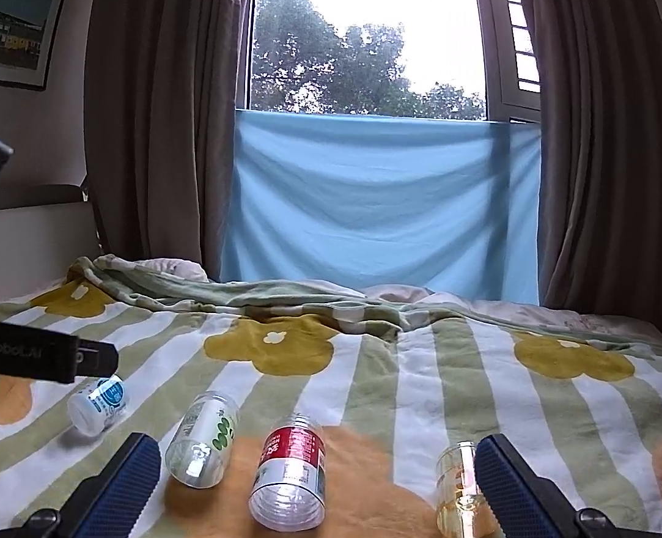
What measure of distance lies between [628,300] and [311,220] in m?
1.111

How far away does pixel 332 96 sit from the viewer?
1.230 metres

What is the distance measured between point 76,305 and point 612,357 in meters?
1.141

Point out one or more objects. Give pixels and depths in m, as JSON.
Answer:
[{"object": "red-label cup", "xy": [290, 475], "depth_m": 0.278}, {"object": "blue cloth", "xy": [375, 202], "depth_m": 1.225}, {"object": "grey headboard", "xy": [26, 202], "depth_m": 0.911}, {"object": "yellow cup", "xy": [461, 493], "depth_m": 0.270}]

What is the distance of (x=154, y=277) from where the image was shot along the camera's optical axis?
869 millimetres

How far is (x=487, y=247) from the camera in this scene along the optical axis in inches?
46.93

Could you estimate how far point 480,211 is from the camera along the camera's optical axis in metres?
1.176

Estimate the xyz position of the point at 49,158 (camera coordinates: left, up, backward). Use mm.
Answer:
(1009, 460, -1053)

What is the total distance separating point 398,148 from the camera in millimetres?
1193

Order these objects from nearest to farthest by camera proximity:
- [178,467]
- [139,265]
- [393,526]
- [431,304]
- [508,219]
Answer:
[393,526]
[178,467]
[431,304]
[139,265]
[508,219]

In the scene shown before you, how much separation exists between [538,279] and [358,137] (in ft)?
2.454

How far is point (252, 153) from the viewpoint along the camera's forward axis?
1.255 meters

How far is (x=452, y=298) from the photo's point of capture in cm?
90.9

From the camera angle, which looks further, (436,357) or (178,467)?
(436,357)

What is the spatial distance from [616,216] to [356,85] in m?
0.949

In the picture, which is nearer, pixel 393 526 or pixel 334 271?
pixel 393 526

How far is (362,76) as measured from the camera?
120.2 cm

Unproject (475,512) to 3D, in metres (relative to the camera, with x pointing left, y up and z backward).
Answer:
(-0.130, -0.204, -0.258)
